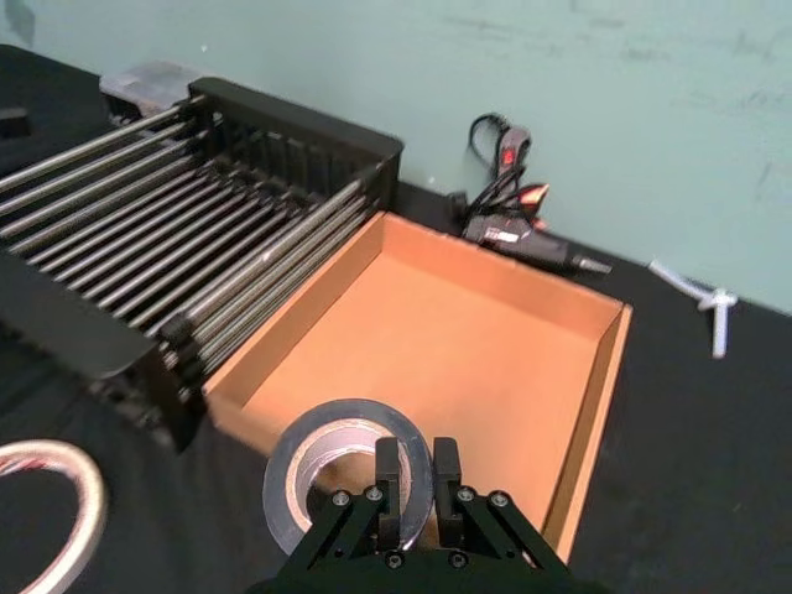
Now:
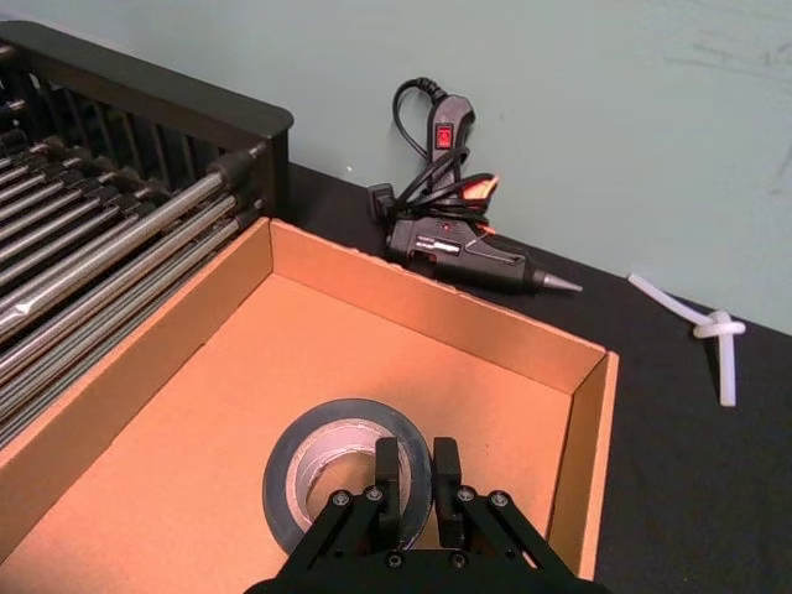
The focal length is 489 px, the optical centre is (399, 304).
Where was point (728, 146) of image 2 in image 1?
[720, 164]
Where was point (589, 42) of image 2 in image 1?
[616, 91]
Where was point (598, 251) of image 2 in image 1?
[625, 244]
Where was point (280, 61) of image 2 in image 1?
[385, 99]
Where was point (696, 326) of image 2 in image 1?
[699, 301]
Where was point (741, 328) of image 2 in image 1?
[733, 300]
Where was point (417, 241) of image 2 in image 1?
[486, 232]
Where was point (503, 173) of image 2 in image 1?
[551, 183]
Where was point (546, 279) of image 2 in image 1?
[582, 261]
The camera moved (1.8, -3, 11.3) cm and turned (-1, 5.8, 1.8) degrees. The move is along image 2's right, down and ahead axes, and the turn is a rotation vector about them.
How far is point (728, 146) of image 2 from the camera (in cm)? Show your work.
In image 1: (720, 164)
Lens distortion: small
Without the rotation = (720, 164) rotated by (1, -5.8, -1.8) degrees = (650, 154)
Parallax in x = 650 − 728 = -78 px
Pixels from centre = 650 − 399 = 251 px
Depth = (focal length × move right − pixels from centre × move ahead) ÷ parallax = (489 × 1.8 − 251 × 11.3) ÷ (-78) = (880.2 − 2836.3) ÷ (-78) = -1956.1 ÷ (-78) = 25.1 cm
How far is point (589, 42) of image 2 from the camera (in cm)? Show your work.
In image 1: (616, 91)
Lens distortion: small
Without the rotation = (616, 91) rotated by (1, -5.8, -1.8) degrees = (554, 83)
Parallax in y = 83 − 42 = 41 px
Pixels from centre = 83 − 304 = -221 px
Depth = (focal length × move down − pixels from centre × move ahead) ÷ parallax = (489 × (-3) − (-221) × 11.3) ÷ 41 = (-1467 − (-2497.3)) ÷ 41 = 1030.3 ÷ 41 = 25.1 cm
